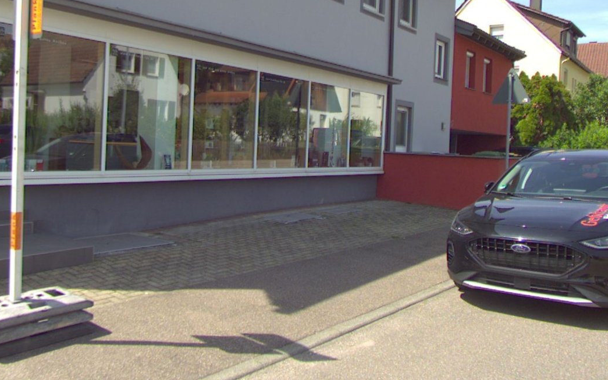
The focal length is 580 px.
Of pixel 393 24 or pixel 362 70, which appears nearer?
pixel 362 70

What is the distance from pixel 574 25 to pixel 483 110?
2081 centimetres

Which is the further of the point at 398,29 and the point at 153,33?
the point at 398,29

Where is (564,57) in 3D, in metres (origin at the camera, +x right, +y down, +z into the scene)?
(14.02, -7.00, 33.16)

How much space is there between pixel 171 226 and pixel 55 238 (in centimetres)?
245

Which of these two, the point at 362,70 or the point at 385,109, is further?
the point at 385,109

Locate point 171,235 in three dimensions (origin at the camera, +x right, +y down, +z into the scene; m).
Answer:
(-1.83, 0.61, 7.85)

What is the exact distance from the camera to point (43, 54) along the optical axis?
996 centimetres

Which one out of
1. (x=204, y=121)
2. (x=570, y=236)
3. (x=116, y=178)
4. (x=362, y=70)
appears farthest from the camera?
(x=362, y=70)

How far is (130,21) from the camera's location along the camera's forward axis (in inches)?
289

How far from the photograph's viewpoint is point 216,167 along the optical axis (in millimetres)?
9182

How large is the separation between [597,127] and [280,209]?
73.6ft

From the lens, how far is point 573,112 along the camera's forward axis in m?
29.4

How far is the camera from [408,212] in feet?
38.6

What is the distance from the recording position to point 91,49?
423 inches

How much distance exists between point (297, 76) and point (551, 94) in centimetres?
2082

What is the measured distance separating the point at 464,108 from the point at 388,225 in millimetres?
9873

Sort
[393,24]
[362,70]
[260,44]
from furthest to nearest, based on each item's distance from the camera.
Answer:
[393,24] > [362,70] > [260,44]

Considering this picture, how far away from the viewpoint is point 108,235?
758 centimetres

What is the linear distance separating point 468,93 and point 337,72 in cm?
835

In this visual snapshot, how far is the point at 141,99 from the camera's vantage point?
8466 mm

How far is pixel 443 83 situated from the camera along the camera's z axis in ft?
56.9

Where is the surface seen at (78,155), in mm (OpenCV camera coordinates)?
(-3643, -530, 8944)
